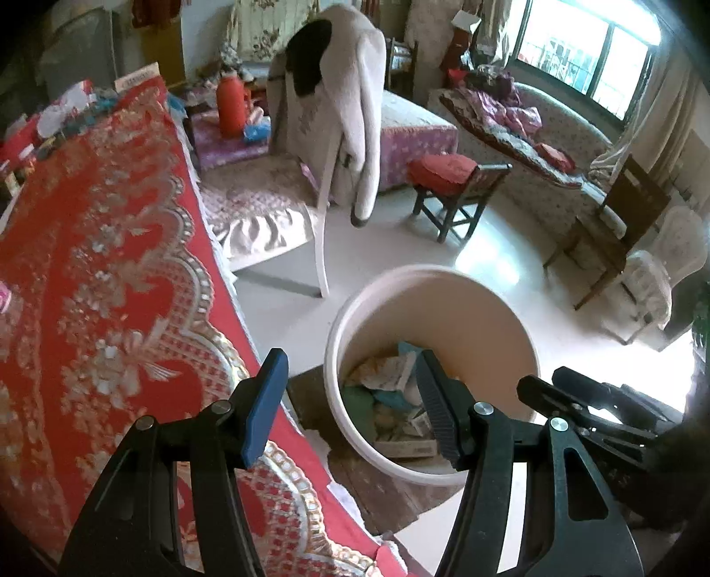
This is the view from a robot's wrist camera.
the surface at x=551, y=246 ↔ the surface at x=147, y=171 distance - 2.14 meters
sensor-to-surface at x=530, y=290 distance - 1.30 meters
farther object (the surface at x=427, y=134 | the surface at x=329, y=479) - The surface at x=427, y=134
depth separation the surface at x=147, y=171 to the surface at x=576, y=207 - 0.96 meters
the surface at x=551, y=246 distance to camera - 1.54 meters
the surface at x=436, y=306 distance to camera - 0.39 meters
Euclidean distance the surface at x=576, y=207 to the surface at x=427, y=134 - 1.13 meters
